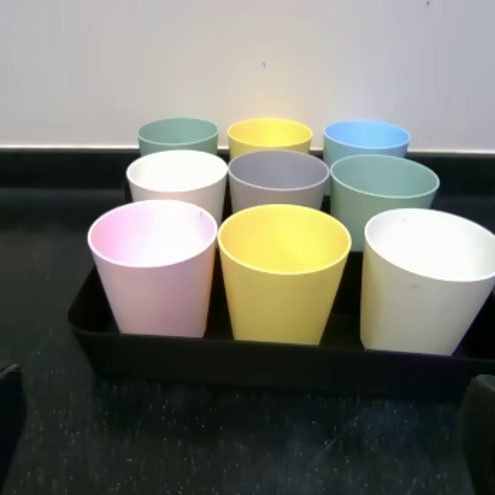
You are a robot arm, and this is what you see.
What gripper opening do I need for the yellow cup located at [282, 240]? I need it in mm. No need to be exact. Say it as you would aloud.
Answer: Sixty-six millimetres
For my lab report, what is the width of the pink cup located at [151, 238]? I need it in mm. No need to be exact. Say it as you would aloud.
Answer: Sixty-seven millimetres
